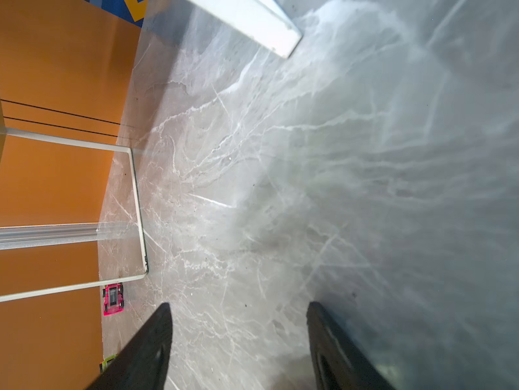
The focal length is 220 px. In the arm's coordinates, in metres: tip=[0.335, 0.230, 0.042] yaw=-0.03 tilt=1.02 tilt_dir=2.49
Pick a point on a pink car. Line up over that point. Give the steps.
Pink car: pixel (113, 298)
Spot straight below the gripper: (281, 295)
Gap right in the image ~ -0.361 m
Gap up in the image ~ -0.111 m
Image right, in the arm's axes = (cos(yaw), sin(yaw)) = (cos(-0.03), sin(-0.03)) = (1.000, -0.030)
Image up, in the arm's axes = (-sin(yaw), cos(yaw)) = (0.030, 1.000)
Move = gap right * image right + gap up * image up = -0.361 * (1.000, -0.030) + (-0.111) * (0.030, 1.000) = (-0.364, -0.100) m
Goal = tip + move = (0.335, 0.230) + (-0.364, -0.100) = (-0.029, 0.130) m
Length of the move = sqrt((-0.364)**2 + (-0.100)**2) = 0.377 m
Lined up before the move (within 0.02 m)? 0.377 >= 0.02, so no
